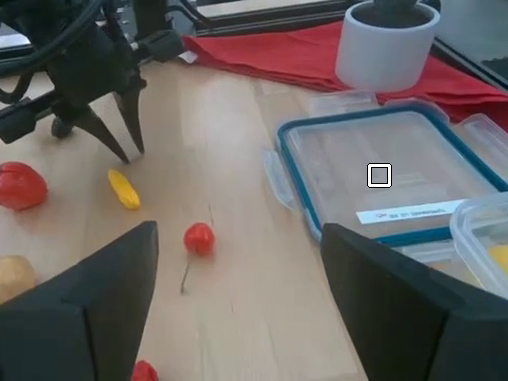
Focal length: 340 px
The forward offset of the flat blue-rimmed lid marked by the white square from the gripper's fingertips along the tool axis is 200 millimetres.
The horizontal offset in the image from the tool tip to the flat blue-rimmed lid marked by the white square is 145 millimetres to the right.
